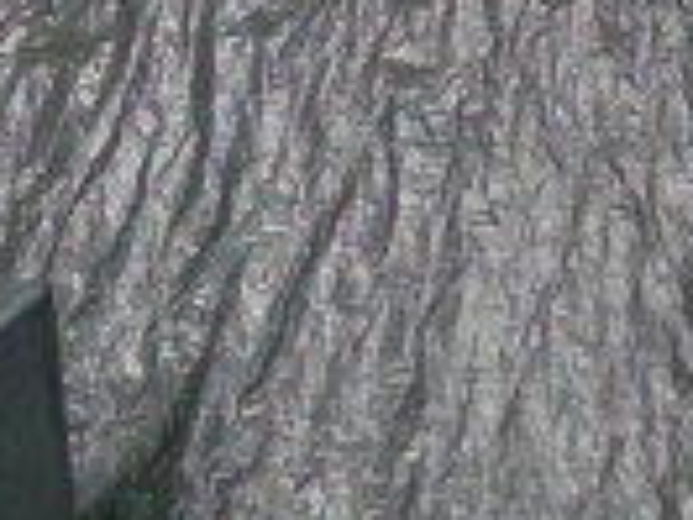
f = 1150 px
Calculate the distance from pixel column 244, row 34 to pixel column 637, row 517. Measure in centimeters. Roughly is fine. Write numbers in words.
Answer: six centimetres
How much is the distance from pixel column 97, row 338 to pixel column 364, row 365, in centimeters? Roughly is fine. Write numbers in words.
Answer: two centimetres
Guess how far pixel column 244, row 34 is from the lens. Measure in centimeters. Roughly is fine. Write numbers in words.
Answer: eleven centimetres
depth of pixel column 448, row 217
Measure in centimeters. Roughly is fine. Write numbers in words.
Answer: ten centimetres
